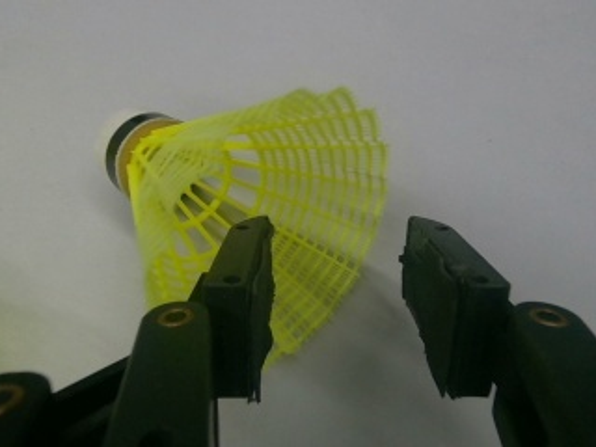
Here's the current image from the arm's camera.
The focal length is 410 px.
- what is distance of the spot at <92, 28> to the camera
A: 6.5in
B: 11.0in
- A
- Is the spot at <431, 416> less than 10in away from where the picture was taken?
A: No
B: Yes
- B
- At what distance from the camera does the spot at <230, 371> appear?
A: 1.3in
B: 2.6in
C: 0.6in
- B
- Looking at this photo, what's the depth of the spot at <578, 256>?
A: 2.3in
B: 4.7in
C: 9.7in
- B
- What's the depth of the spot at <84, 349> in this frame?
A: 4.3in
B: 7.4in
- A
